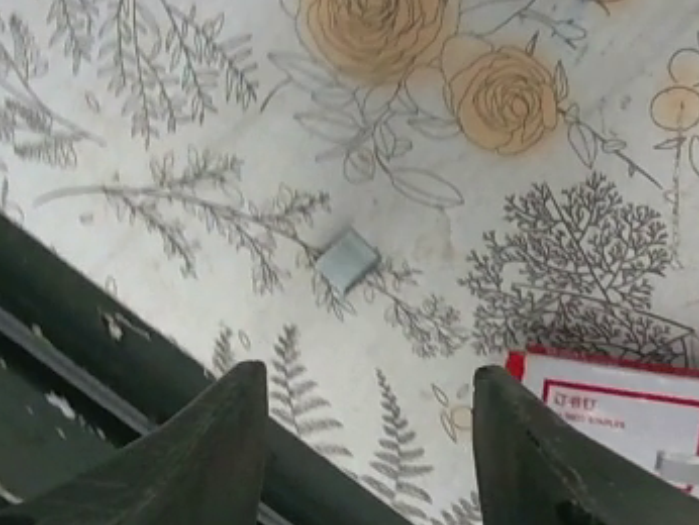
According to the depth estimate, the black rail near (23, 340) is 25.2 cm from the camera.
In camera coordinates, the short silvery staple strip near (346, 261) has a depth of 22.2 cm.
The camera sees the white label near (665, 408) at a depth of 20.0 cm.
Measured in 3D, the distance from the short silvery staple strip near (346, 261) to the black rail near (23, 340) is 11.0 cm.
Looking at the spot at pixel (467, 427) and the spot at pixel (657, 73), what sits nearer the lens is the spot at pixel (657, 73).
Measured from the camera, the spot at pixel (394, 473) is 23.6 cm away.
